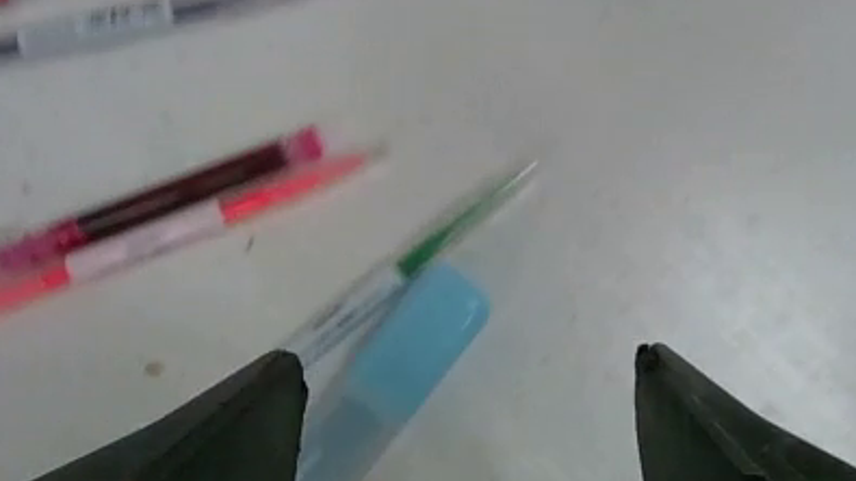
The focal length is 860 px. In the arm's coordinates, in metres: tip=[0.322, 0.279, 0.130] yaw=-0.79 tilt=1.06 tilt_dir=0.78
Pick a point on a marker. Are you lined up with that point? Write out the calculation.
Marker: pixel (386, 380)
Going straight down, the gripper lands at: (479, 388)
Gap right in the picture ~ -0.026 m
Gap up in the picture ~ 0.002 m
Picture right, in the arm's axes = (cos(yaw), sin(yaw)) = (cos(-0.79), sin(-0.79)) = (0.704, -0.710)
Picture up, in the arm's axes = (-sin(yaw), cos(yaw)) = (0.710, 0.704)
Move = gap right * picture right + gap up * picture up = -0.026 * (0.704, -0.710) + 0.002 * (0.710, 0.704) = (-0.017, 0.020) m
Goal = tip + move = (0.322, 0.279) + (-0.017, 0.020) = (0.305, 0.299) m
Length of the move = sqrt((-0.017)**2 + 0.020**2) = 0.026 m
Lined up (within 0.02 m)? 0.026 >= 0.02, so no
